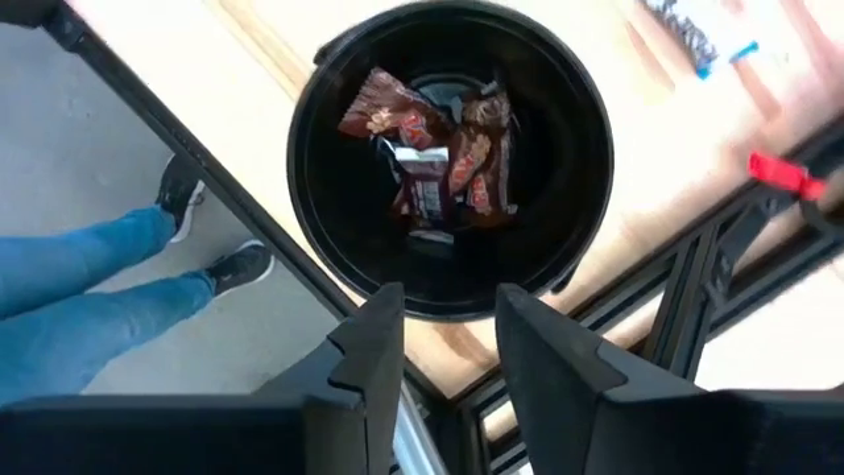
How much should the hand move in the plane at right angles to the fingers to point right at the dark brown candy bar seen at <391, 112>? No need to be exact. Answer in a sentence. It needs 0.03 metres left and 0.04 metres up.
How far is the dark brown candy bar seen at <391, 112> beyond where the jaws currently end, along the gripper axis? No need to be exact. Tell me briefly. The dark brown candy bar seen at <391, 112>: 0.14 metres.
What's the depth of the black bucket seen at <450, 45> in this frame? No need to be exact. Tell me briefly. Looks like 0.23 metres.
Measure how far the black bucket sits above or below the gripper's centerline in the wrist view. No need to be exact. Answer in a sentence. You need 0.07 metres up.
